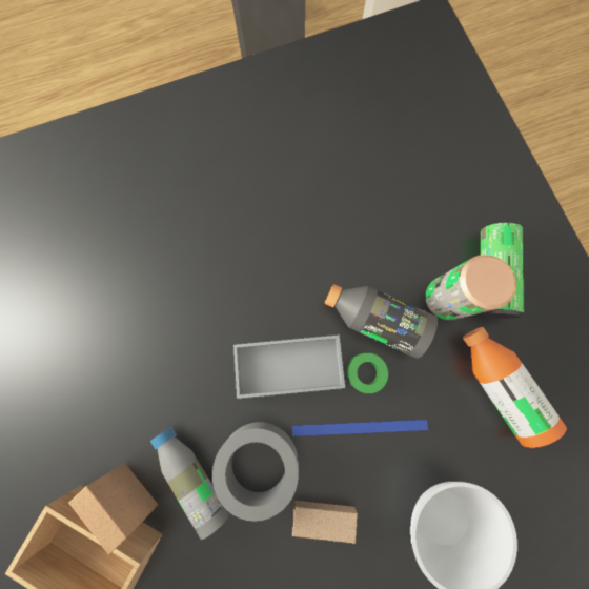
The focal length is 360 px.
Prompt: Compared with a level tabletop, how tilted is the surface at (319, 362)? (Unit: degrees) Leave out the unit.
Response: 0

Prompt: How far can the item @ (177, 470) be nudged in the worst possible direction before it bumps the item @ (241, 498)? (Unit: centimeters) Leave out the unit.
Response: 0.8

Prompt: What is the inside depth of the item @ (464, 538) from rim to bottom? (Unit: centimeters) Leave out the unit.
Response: 5.8

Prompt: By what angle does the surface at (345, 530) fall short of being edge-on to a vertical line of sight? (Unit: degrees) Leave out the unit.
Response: 90

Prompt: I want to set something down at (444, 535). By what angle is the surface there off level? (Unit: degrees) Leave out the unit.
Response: 0

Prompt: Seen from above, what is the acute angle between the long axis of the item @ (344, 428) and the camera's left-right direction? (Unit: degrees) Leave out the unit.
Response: 3

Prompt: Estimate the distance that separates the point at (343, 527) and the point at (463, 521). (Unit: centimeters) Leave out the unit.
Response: 16.3

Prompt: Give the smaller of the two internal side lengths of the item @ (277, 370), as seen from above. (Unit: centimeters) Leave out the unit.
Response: 6.6

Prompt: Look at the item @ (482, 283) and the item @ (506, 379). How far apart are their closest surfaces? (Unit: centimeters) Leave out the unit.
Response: 2.4

